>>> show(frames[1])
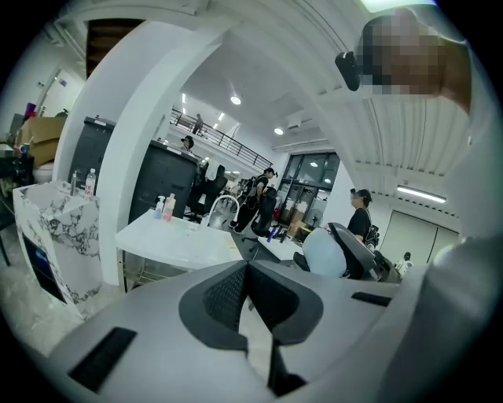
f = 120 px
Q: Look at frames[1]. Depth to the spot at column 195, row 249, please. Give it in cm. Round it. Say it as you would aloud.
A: sixty-three centimetres
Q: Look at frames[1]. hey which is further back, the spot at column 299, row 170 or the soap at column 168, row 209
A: the spot at column 299, row 170
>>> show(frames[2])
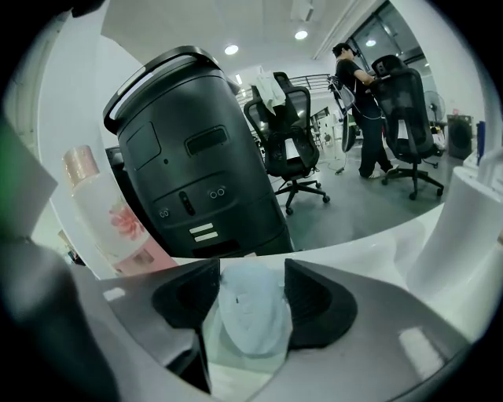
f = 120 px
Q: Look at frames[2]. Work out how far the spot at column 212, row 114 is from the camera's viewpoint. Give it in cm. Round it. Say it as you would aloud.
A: twenty-nine centimetres
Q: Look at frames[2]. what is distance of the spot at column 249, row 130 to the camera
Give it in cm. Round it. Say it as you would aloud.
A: thirty-seven centimetres
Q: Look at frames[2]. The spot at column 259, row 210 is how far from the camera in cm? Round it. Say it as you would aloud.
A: forty-one centimetres
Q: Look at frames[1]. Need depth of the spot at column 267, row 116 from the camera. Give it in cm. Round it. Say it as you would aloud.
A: five hundred two centimetres
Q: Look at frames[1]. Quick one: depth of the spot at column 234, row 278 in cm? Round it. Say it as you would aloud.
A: eight centimetres
